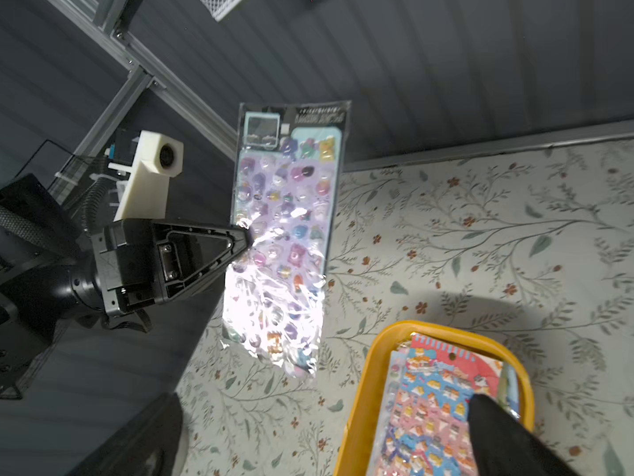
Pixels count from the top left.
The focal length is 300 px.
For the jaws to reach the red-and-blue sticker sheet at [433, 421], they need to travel 11 cm right, 19 cm down and 13 cm forward.
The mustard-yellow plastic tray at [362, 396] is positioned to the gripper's right.
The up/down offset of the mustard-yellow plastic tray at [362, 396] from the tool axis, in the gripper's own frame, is 21 cm down.
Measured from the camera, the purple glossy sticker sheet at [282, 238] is 23 cm away.
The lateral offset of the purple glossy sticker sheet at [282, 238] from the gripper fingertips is 4 cm left.
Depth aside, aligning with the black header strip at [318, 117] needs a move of 1 cm left and 7 cm up.
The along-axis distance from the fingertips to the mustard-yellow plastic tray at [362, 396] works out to 16 cm.
